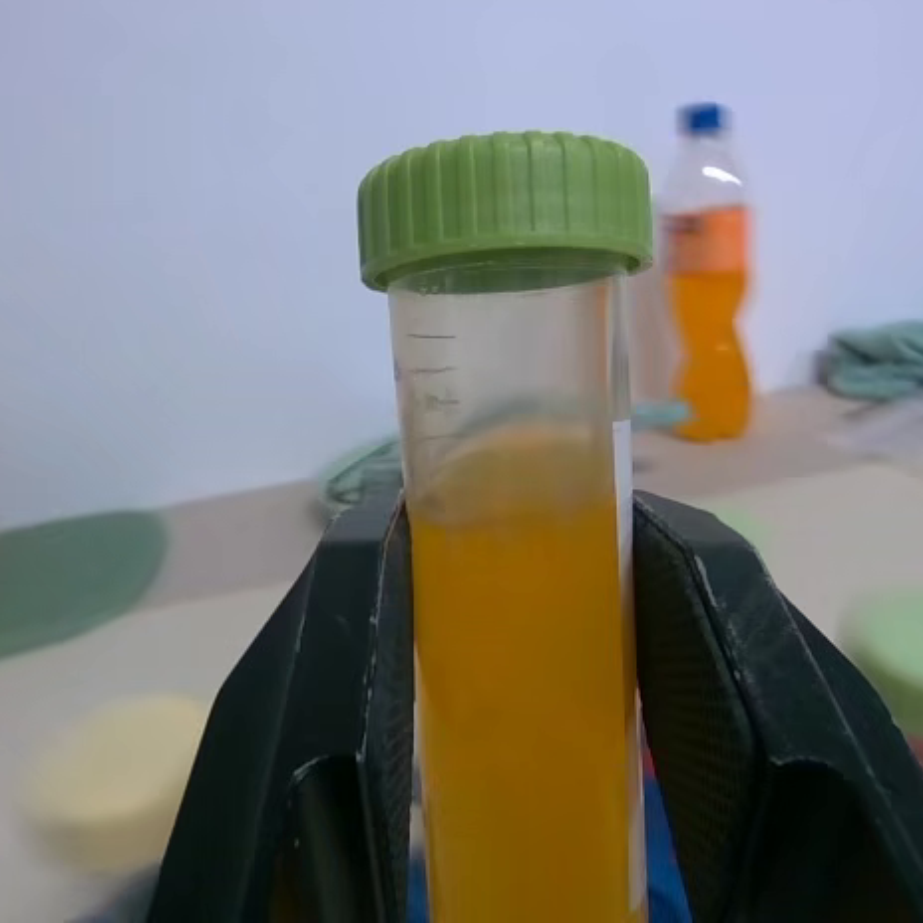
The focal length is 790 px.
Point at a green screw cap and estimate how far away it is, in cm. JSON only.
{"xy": [460, 197], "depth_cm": 7.9}
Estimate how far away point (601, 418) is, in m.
0.088
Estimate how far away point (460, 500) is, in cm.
8.8
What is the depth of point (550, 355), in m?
0.084
